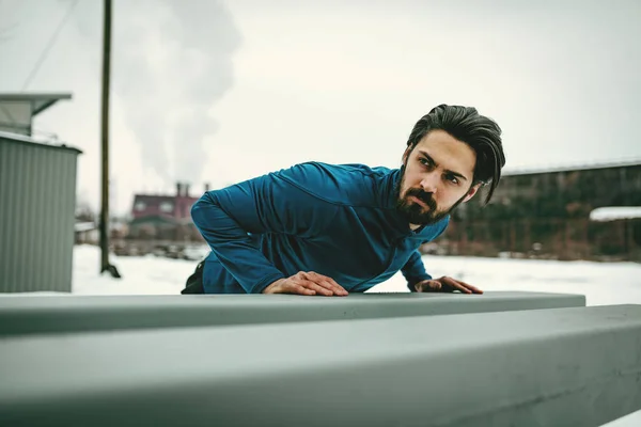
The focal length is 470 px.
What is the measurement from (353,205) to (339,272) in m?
0.32

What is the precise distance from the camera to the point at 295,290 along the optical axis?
4.44ft

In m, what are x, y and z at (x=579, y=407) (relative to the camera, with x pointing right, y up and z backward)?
(0.49, -0.37, -0.88)

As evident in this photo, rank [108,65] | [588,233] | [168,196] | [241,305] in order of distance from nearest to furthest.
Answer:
[241,305] → [108,65] → [588,233] → [168,196]

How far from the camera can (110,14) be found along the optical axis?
7773mm

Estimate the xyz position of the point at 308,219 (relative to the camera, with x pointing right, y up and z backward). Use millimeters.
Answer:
(-46, -22, -1736)

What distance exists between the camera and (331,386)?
0.54 meters

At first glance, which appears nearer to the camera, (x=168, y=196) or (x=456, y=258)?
(x=456, y=258)

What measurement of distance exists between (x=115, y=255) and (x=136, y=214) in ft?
76.6

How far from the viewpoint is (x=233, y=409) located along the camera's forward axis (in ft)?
1.58

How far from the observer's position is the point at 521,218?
43.0ft

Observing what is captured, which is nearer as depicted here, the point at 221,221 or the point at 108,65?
the point at 221,221

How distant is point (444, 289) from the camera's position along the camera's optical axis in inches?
76.6

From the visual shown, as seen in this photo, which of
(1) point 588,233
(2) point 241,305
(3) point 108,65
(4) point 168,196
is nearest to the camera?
(2) point 241,305

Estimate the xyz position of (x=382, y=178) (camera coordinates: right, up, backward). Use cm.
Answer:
(24, 13, -181)

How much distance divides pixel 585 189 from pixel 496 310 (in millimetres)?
12813

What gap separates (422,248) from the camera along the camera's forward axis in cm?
1439

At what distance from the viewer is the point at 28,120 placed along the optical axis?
1262 centimetres

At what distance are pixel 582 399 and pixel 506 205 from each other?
526 inches

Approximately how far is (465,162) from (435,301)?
0.68 meters

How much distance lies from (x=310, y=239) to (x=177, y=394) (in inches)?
54.5

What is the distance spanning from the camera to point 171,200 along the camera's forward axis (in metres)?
38.4

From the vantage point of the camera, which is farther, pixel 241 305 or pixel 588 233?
pixel 588 233
